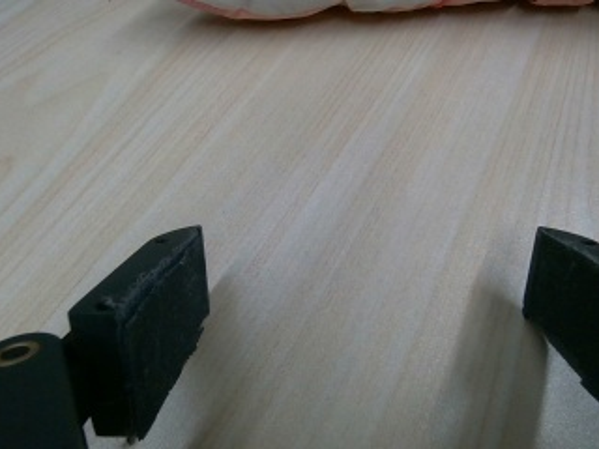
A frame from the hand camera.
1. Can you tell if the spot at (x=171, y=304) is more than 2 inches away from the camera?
yes
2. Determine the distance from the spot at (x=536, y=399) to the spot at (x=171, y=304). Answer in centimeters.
8.4 centimeters
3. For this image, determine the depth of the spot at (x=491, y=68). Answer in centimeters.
14.0 centimeters
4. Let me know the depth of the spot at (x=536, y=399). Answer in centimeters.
9.0 centimeters
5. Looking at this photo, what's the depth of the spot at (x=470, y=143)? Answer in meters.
0.125 meters
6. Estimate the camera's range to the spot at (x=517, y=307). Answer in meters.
0.100 meters
